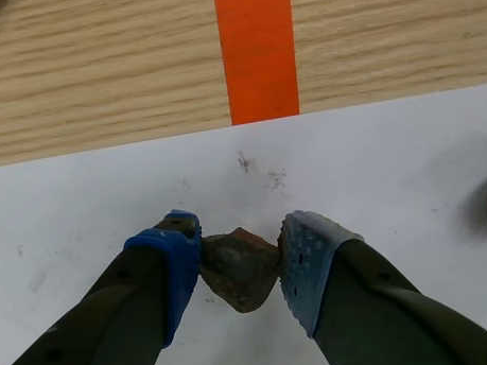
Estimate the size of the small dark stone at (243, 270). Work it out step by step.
Actual span ≈ 2.7 cm
Edges: (202, 245), (270, 287)
Span in pixels = √((270 - 202)² + (287 - 245)²) = 80 px
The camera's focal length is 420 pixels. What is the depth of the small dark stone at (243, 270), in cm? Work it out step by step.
Depth = focal length · actual span / span in pixels = 420 · 2.7 / 80 = 14.2 cm
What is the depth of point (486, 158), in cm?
12.4
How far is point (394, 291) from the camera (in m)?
0.090
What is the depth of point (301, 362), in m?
0.156
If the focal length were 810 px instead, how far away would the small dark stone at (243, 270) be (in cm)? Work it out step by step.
Depth = focal length · actual span / span in pixels = 810 · 2.7 / 80 = 27.3 cm
